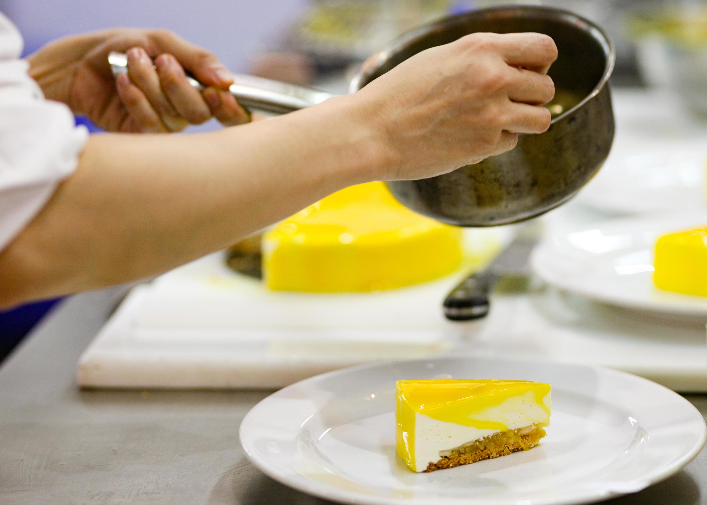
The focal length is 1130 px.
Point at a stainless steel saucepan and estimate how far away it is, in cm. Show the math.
Pixel: (533, 154)
Opposite edges: (116, 73), (611, 126)
Size in the image = √((611 - 116)² + (126 - 73)²) = 498 px
Actual size ≈ 31.2 cm
Depth = focal length · actual size / size in the image = 1130 · 31.2 / 498 = 70.8 cm
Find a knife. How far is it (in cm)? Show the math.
Pixel: (487, 276)
Opposite edges: (449, 319), (541, 228)
Size in the image = √((541 - 449)² + (319 - 228)²) = 129 px
Actual size ≈ 9.6 cm
Depth = focal length · actual size / size in the image = 1130 · 9.6 / 129 = 84.1 cm
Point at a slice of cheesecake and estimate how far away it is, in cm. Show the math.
Pixel: (467, 420)
Opposite edges: (396, 428), (549, 410)
Size in the image = √((549 - 396)² + (428 - 410)²) = 154 px
Actual size ≈ 8.5 cm
Depth = focal length · actual size / size in the image = 1130 · 8.5 / 154 = 62.4 cm
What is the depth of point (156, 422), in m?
0.701
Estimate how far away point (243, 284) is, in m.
0.912
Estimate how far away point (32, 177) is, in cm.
51.6
